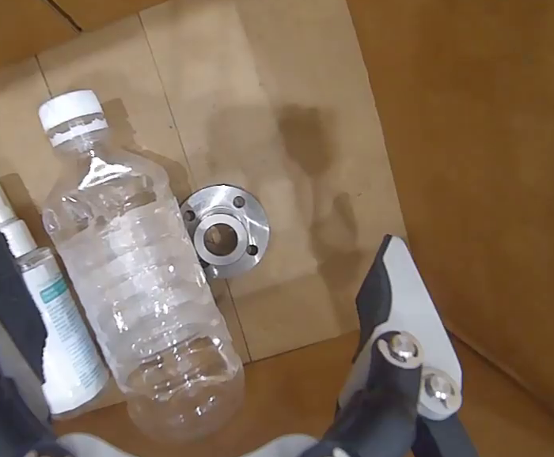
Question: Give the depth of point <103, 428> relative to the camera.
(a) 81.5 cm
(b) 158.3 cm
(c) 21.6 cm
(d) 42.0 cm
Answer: c

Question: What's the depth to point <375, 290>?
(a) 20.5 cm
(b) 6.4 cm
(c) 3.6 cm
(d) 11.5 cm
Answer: d

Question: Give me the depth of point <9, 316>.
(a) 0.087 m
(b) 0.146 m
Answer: a

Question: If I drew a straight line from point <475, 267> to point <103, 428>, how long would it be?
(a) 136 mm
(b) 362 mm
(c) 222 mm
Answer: c

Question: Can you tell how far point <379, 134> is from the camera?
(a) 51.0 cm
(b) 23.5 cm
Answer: b

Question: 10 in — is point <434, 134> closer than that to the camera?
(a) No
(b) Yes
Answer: b

